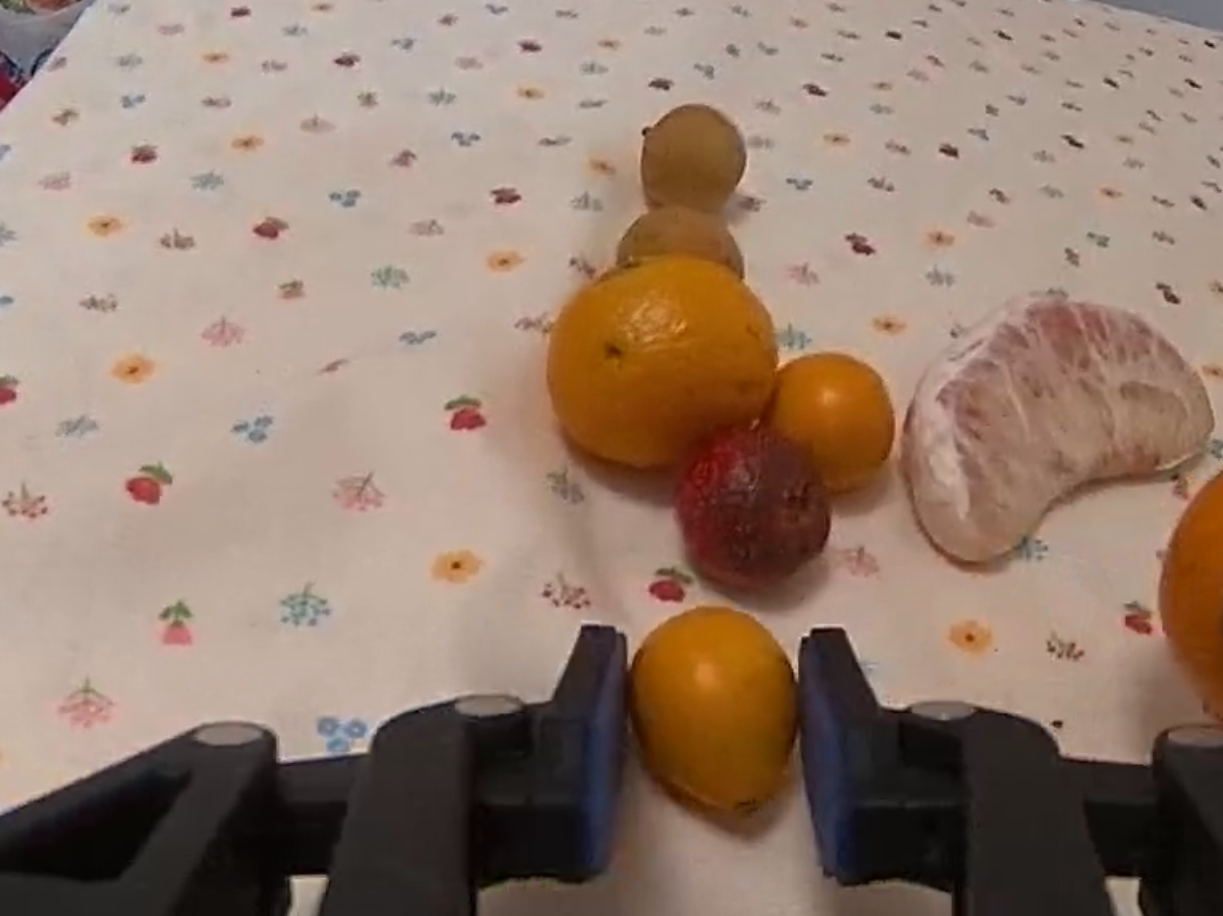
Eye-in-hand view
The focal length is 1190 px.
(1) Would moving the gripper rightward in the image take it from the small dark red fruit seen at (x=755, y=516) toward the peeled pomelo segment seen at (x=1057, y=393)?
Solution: Yes.
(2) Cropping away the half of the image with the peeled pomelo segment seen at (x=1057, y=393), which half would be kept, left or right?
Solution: Left.
